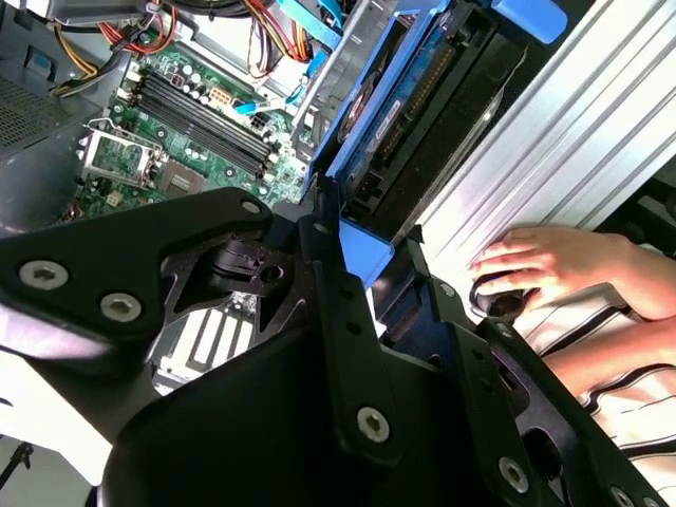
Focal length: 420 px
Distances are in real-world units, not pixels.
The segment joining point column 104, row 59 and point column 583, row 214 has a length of 52.4 cm.
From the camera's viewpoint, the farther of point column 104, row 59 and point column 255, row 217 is point column 104, row 59.
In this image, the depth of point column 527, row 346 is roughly 11.7 cm.
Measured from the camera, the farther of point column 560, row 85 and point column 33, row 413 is point column 560, row 85.
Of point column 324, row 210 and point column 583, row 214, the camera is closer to point column 324, row 210.
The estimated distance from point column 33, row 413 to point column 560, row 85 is 47.0 cm.
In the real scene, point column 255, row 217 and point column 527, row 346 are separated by 8.3 cm, point to point.
